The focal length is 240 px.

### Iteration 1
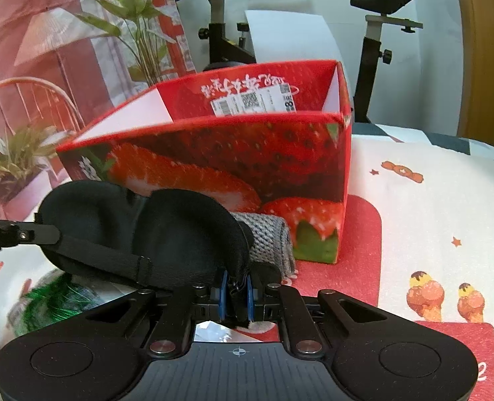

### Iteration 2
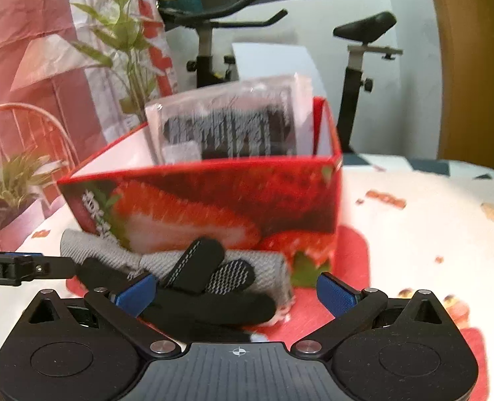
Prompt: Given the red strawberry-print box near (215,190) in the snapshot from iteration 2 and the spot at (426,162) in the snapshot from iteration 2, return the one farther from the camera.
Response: The more distant is the spot at (426,162) in the snapshot from iteration 2.

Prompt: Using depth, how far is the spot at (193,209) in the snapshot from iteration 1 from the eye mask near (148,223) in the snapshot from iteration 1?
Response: roughly 1.7 inches

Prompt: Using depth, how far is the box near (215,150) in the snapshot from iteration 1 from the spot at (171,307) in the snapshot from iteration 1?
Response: I'd say 4.2 inches.

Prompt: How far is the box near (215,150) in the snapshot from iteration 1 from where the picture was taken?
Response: 6.3 inches.

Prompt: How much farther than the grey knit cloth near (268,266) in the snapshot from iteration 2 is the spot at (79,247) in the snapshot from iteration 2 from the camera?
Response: 2.5 inches behind.

